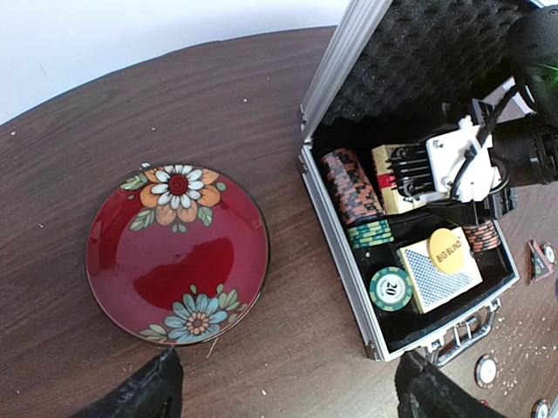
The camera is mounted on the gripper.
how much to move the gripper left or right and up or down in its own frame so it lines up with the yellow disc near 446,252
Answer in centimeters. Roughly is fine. Right 15 centimeters / down 5 centimeters.
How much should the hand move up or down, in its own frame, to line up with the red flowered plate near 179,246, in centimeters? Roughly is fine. Down 3 centimeters.
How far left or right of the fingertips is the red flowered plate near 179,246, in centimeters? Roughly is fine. Left 9 centimeters.
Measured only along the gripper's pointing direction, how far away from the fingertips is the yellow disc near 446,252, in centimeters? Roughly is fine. 16 centimeters.
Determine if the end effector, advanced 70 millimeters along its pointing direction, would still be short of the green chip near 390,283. Yes.
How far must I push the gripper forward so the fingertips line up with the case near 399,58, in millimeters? 171 millimeters.
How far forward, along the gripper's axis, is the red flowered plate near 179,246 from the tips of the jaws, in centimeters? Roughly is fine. 14 centimeters.
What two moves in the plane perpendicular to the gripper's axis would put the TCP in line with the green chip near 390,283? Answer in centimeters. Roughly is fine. Right 9 centimeters / down 7 centimeters.
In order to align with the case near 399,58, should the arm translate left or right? Right.
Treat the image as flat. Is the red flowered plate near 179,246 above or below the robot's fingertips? Above.
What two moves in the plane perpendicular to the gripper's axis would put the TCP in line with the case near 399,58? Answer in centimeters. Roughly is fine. Right 9 centimeters / up 12 centimeters.
